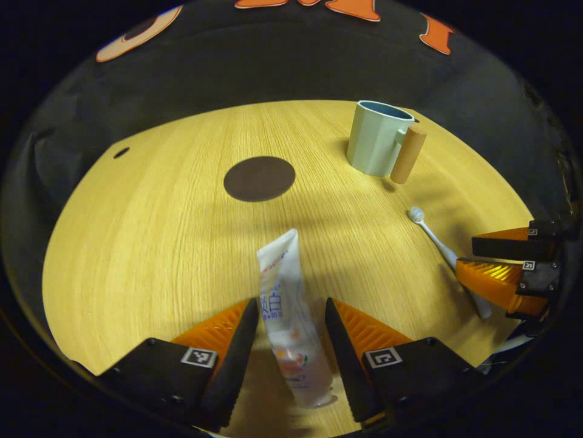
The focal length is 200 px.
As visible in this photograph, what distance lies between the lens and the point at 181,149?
11.41 inches

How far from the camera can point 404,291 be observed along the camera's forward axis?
0.450ft

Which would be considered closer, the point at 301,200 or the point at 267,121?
the point at 301,200

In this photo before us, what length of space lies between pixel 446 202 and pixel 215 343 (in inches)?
11.92

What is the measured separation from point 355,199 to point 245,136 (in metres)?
0.229

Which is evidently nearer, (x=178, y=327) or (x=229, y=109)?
(x=178, y=327)

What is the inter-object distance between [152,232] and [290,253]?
156mm

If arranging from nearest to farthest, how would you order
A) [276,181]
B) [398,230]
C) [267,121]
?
1. [398,230]
2. [276,181]
3. [267,121]

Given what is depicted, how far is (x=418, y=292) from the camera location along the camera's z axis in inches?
5.29

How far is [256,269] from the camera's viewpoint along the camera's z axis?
0.504 ft

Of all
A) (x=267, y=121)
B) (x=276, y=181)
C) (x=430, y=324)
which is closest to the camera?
(x=430, y=324)

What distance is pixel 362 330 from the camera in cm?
9.0

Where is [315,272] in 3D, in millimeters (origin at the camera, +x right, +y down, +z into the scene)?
(19, 49, 151)

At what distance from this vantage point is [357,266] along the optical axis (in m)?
0.154

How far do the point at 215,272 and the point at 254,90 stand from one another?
56.2 centimetres

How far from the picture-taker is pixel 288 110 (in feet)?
1.337

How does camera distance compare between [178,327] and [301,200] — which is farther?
[301,200]

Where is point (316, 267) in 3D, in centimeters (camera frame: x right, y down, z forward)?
(2.1, 4.5, 15.4)

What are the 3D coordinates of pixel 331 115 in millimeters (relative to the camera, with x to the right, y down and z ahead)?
(91, -269, 383)

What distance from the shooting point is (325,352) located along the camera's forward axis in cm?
10.8

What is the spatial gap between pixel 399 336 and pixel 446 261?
130 mm

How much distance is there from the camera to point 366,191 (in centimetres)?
21.3

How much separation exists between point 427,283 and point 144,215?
32.3 centimetres
